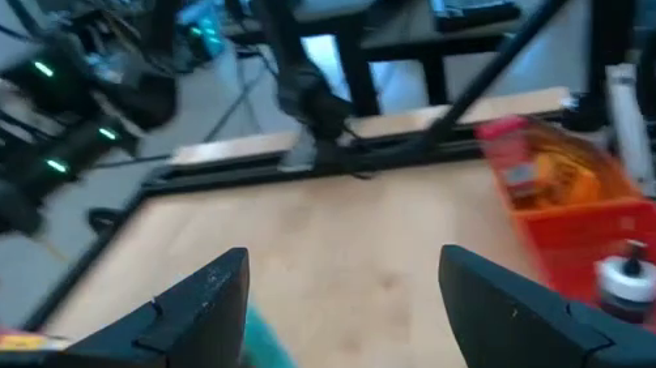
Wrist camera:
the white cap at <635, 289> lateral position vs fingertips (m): right 0.206
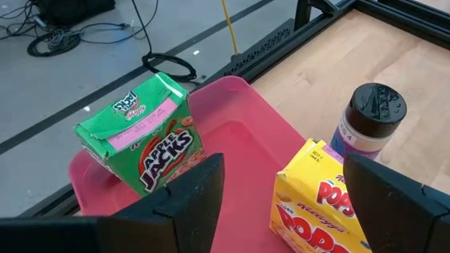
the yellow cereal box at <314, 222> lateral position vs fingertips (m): right 0.026
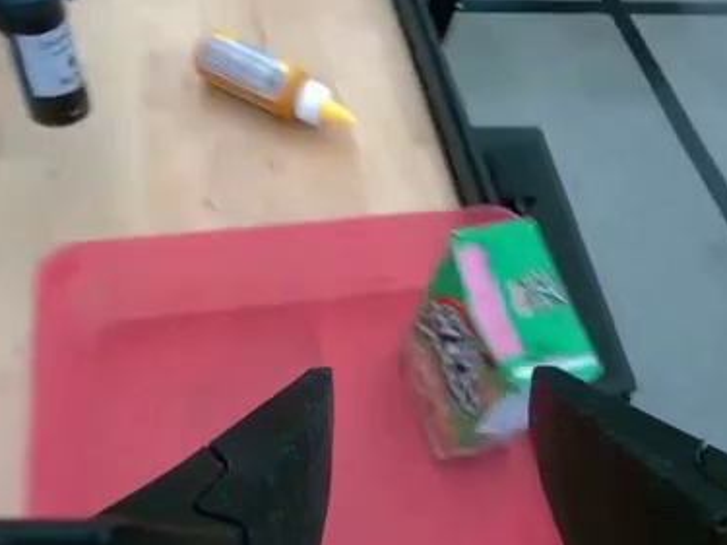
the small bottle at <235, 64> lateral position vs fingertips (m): left 0.103
